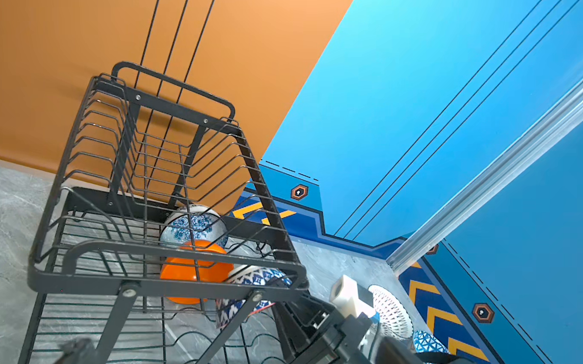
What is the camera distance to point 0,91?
0.383 m

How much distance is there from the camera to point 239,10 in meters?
0.443

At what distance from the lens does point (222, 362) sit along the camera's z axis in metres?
0.394

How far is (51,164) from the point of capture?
474 millimetres

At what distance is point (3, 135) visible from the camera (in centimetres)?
41.8

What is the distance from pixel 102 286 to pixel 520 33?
0.784 m

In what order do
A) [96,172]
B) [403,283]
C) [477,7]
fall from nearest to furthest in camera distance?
[96,172], [477,7], [403,283]

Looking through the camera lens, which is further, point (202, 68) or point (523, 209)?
point (523, 209)

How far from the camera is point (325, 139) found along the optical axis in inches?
25.30

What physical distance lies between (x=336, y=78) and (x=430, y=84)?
0.678ft

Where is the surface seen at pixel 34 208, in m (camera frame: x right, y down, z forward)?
(-0.414, 0.039, 0.395)

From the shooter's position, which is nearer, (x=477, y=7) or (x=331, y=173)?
(x=477, y=7)

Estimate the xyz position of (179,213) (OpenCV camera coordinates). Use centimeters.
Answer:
(-18.2, 4.8, 43.6)

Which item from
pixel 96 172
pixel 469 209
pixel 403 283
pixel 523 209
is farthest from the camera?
pixel 403 283

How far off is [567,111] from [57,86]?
40.86 inches

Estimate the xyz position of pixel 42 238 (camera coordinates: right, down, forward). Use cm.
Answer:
(-15.0, 3.2, 14.8)

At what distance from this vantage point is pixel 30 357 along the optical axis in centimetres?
27.4

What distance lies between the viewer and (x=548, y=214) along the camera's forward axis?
2.520 ft

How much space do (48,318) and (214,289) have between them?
0.951 ft

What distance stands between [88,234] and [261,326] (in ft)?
1.054

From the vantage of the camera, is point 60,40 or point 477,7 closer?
point 60,40

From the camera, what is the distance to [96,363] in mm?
80

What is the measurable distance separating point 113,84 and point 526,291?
3.018 ft
